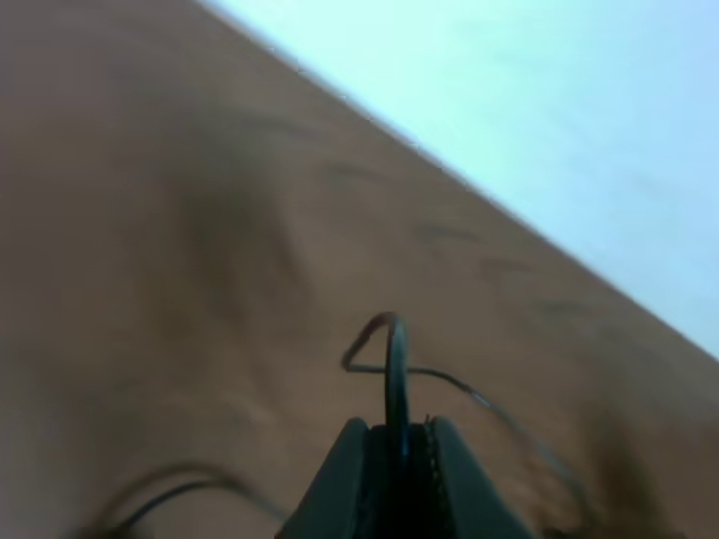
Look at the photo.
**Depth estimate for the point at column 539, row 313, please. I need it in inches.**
22.4

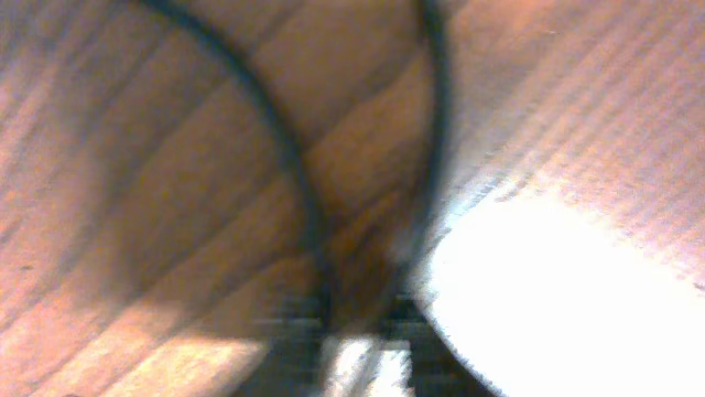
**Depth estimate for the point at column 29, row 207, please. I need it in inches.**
3.7

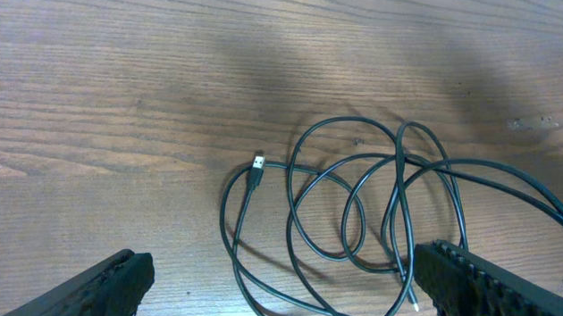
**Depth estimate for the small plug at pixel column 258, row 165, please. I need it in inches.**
11.7

